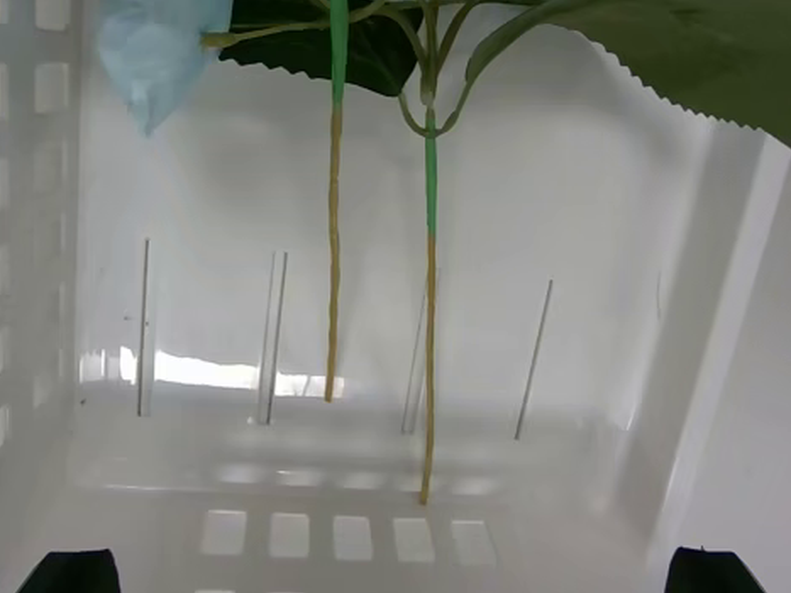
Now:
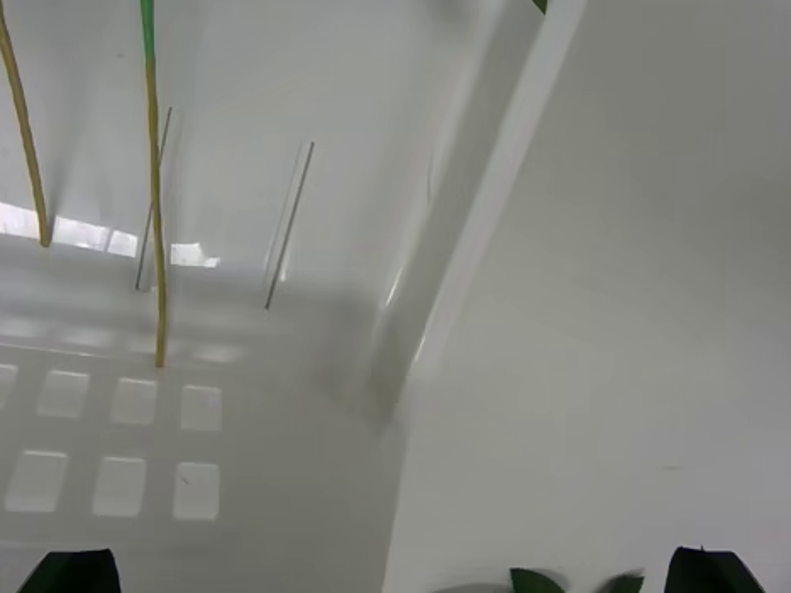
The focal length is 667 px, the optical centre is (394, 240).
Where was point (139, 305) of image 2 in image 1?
[404, 446]
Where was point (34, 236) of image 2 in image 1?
[320, 394]
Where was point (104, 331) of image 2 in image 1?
[375, 474]
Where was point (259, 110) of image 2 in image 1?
[506, 260]
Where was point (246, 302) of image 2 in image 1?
[498, 434]
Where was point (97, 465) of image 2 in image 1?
out of view
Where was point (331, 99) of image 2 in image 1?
[566, 241]
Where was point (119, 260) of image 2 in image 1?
[388, 407]
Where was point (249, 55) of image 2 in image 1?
[496, 214]
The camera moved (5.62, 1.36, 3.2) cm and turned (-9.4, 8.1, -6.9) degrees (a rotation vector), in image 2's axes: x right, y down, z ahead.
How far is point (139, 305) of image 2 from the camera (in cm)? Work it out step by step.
Same point in image 1: (404, 446)
Lens distortion: small
With the camera's turn undone = (404, 446) rotated by (9.4, -8.1, 6.9) degrees = (293, 327)
Disparity in x = 293 - 139 = 154 px
Pixels from centre = 293 - 394 = -101 px
Depth = (focal length · move right - pixels from centre · move ahead) / disparity = (667 · 5.62 - (-101) · 3.2) / 154 = (3748.54 - (-323.2)) / 154 = 4071.74 / 154 = 26.4 cm
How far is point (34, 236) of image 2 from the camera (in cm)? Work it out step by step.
Same point in image 1: (320, 394)
Lens distortion: small
With the camera's turn undone = (320, 394) rotated by (9.4, -8.1, 6.9) degrees = (214, 269)
Disparity in x = 214 - 34 = 180 px
Pixels from centre = 214 - 394 = -180 px
Depth = (focal length · move right - pixels from centre · move ahead) / disparity = (667 · 5.62 - (-180) · 3.2) / 180 = (3748.54 - (-576)) / 180 = 4324.54 / 180 = 24.0 cm
